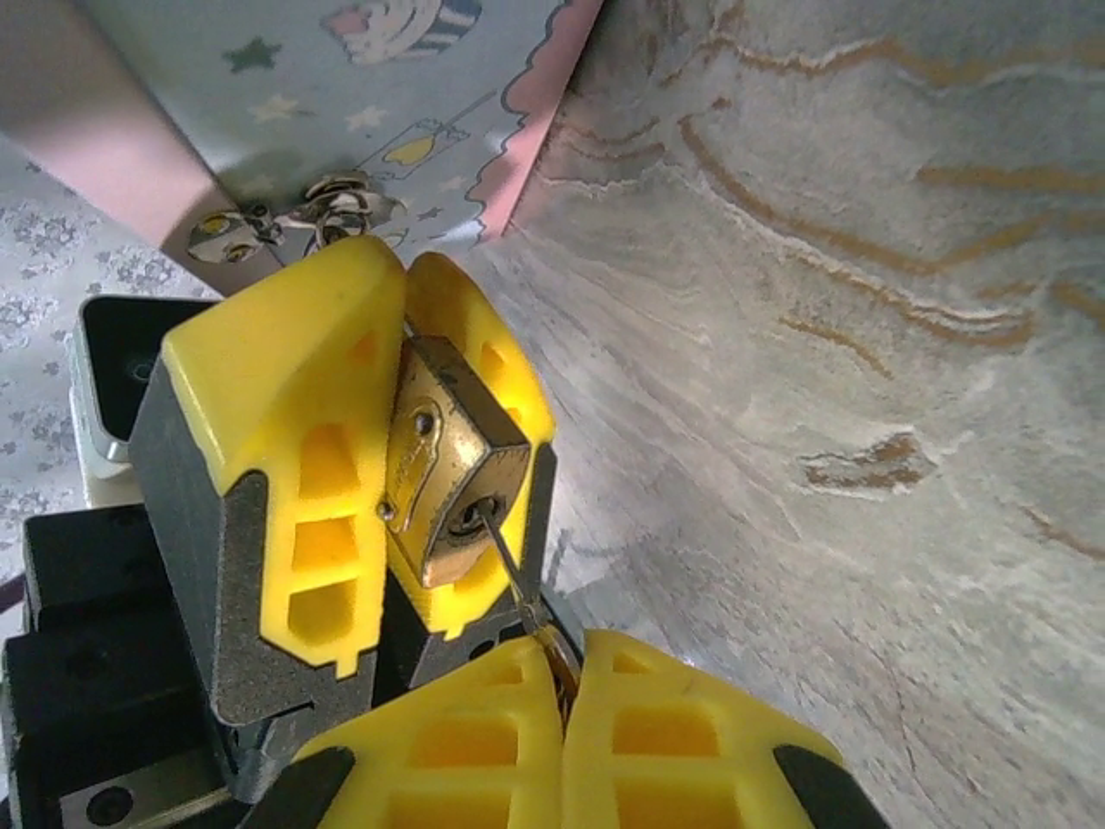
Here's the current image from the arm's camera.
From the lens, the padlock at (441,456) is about 9.5 cm away.
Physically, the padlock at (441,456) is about 3.5 cm in length.
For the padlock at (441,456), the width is 2.1 cm.
